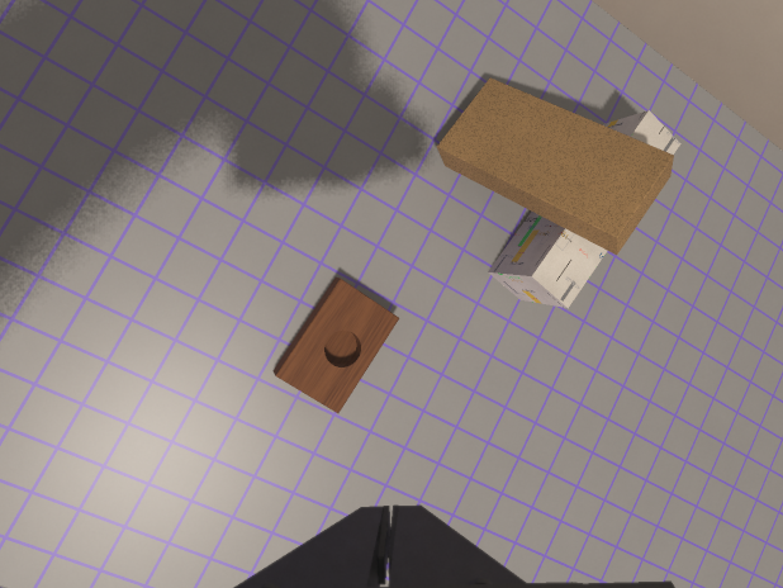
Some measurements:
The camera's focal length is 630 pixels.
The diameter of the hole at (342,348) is 2.3 cm.
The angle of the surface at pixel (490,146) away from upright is 48 deg.
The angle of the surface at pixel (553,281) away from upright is 90 deg.
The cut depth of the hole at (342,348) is 1.3 cm.
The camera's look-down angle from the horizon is 74 deg.
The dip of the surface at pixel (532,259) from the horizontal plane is 90 deg.
